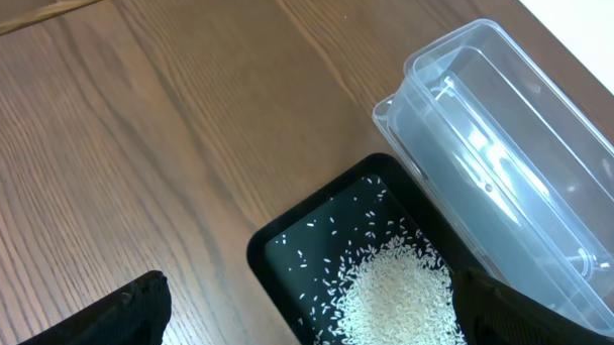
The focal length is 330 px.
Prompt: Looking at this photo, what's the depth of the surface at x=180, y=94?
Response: It's about 15.4 inches away.

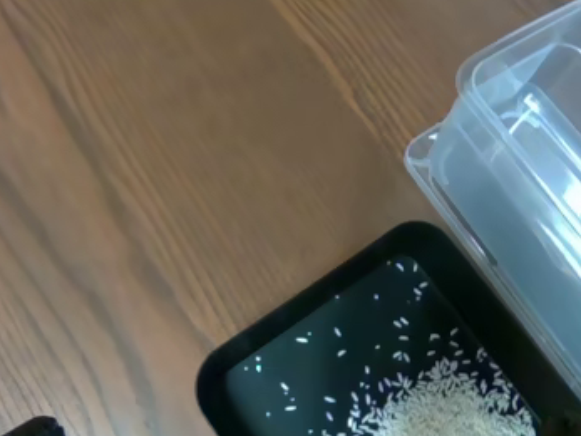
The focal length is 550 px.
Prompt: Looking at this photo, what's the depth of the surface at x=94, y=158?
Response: It's about 15.1 inches away.

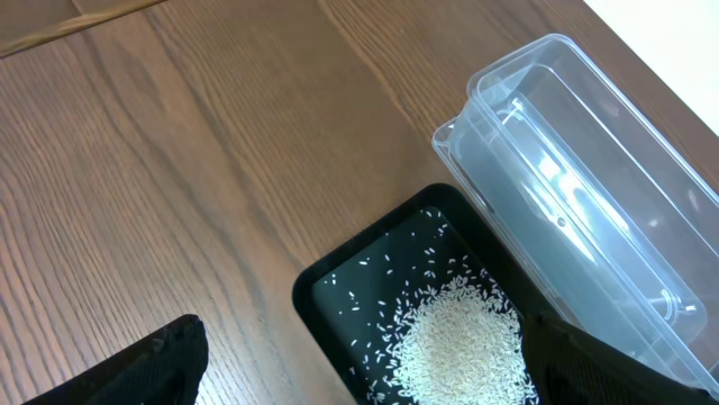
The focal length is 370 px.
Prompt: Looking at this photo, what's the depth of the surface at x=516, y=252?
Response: It's about 14.7 inches away.

